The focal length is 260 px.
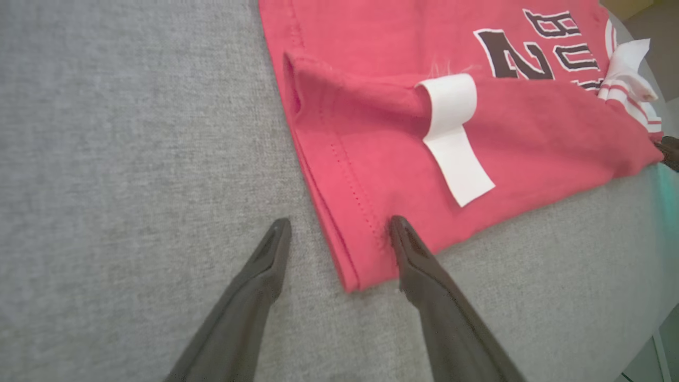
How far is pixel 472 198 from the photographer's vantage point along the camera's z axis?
4.88 inches

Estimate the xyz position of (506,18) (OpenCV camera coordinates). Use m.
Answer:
(0.125, -0.138, 0.187)

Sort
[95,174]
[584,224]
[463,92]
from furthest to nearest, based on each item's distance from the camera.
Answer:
[584,224] > [463,92] > [95,174]

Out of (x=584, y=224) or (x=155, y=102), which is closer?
(x=155, y=102)

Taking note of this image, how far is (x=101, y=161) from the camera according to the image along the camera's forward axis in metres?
0.082

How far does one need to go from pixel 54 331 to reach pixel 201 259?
4.4cm

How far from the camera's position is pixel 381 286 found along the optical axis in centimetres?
11.2

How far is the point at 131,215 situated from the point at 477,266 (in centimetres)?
15.2

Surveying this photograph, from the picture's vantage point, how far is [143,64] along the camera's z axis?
0.300 ft

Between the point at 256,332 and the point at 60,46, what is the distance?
0.382ft

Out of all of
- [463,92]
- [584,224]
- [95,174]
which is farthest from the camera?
[584,224]

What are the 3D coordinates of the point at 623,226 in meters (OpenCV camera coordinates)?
(0.246, 0.021, 0.213)

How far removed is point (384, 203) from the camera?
4.45 inches

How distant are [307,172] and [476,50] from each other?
0.142 metres

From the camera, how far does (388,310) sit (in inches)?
4.41

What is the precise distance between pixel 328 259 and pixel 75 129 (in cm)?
9.7

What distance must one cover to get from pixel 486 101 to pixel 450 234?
7.0 centimetres

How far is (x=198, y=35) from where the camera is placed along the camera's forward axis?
3.97 inches

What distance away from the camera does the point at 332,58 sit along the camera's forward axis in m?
0.120

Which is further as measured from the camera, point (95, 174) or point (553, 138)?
point (553, 138)

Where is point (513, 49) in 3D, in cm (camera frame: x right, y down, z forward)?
(12.5, -11.0, 18.0)

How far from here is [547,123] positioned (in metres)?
0.149
